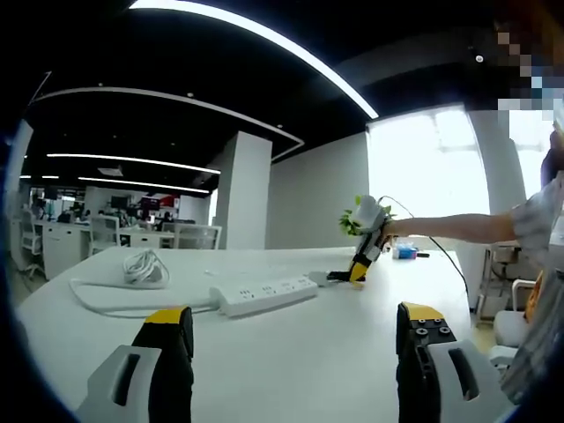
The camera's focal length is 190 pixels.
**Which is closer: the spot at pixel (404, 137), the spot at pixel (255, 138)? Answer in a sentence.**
The spot at pixel (404, 137) is closer.

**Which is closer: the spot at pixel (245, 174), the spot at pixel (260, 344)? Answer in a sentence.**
The spot at pixel (260, 344) is closer.

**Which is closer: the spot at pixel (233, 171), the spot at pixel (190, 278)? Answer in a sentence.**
The spot at pixel (190, 278) is closer.

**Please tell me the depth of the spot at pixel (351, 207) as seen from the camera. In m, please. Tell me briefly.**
Roughly 2.64 metres from the viewpoint.

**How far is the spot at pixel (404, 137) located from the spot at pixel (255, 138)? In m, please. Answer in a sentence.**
I'd say 2.50 metres.

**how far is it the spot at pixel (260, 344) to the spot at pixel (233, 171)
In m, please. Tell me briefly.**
approx 3.02 metres

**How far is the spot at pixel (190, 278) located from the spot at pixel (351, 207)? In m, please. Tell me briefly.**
Estimated: 2.53 metres.

